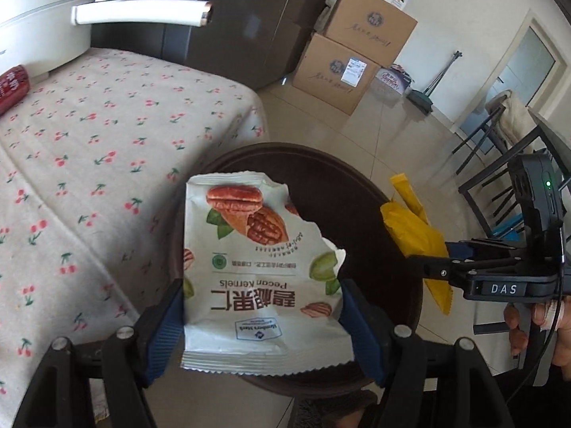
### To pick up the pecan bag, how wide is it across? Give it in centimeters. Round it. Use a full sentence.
The width across the pecan bag works out to 7 centimeters.

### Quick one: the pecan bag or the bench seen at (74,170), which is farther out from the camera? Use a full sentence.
In terms of distance to the camera, between the bench and the pecan bag the larger belongs to the bench.

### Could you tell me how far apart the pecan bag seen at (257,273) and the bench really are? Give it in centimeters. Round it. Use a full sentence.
The actual distance between the pecan bag and the bench is close to 15 centimeters.

